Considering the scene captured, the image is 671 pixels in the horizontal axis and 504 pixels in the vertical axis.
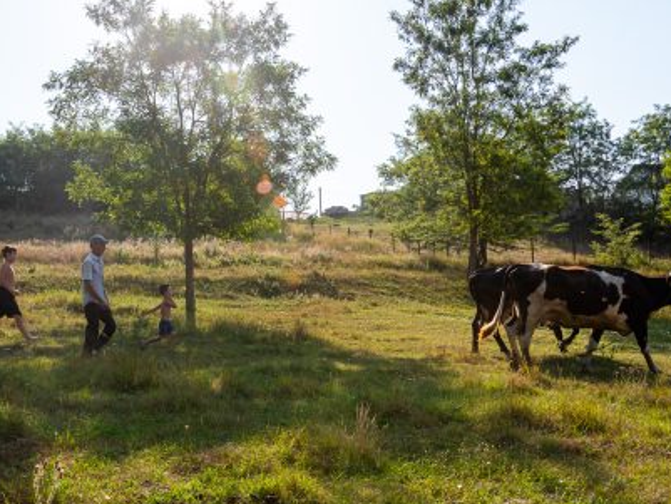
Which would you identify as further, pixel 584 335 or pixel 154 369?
pixel 584 335

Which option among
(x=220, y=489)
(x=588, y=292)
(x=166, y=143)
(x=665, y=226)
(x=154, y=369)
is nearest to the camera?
(x=220, y=489)

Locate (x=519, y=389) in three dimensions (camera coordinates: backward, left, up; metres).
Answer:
(-9.73, -2.56, -1.93)

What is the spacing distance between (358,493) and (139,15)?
16169mm

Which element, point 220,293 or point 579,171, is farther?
point 579,171

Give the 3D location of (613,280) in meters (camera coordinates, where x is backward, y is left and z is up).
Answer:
(-13.72, -5.33, -0.58)

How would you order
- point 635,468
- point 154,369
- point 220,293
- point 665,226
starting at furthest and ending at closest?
point 665,226
point 220,293
point 154,369
point 635,468

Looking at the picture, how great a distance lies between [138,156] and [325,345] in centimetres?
821

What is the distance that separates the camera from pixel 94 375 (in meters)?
9.30

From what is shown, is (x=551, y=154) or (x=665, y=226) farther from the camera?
(x=665, y=226)

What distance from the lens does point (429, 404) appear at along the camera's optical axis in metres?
8.65

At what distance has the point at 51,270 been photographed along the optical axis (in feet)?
89.1

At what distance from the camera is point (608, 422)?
7.81 metres

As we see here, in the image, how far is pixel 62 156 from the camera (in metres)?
57.8

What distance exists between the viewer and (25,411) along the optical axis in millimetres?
7387

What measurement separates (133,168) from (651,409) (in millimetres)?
15038

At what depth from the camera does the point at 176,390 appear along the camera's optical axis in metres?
8.65

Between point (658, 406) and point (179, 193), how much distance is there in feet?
45.4

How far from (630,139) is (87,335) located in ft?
216

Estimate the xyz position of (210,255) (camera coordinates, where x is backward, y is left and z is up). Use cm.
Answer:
(-3347, 615, -18)

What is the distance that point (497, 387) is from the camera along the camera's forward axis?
32.5 feet

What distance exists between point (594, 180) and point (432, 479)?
222ft

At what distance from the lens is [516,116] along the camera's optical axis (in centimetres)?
2790
